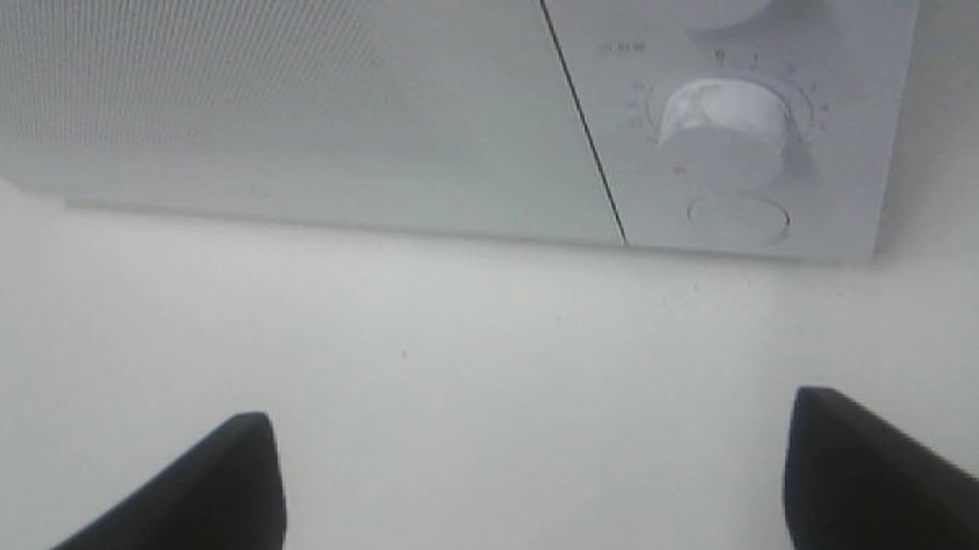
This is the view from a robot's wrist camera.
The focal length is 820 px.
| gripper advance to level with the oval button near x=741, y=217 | 16.8 cm |
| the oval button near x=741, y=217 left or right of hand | right |
